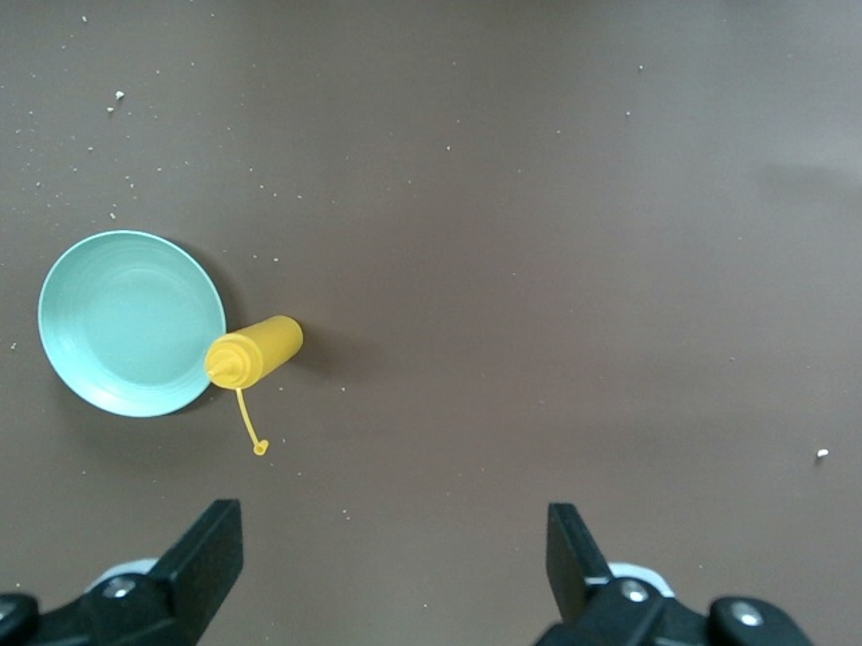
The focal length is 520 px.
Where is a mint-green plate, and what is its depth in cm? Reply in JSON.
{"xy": [129, 308], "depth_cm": 55.9}
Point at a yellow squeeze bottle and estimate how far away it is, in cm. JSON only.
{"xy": [244, 355], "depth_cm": 42.4}
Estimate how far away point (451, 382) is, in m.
0.571
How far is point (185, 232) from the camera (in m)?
0.551
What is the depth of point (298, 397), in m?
0.577
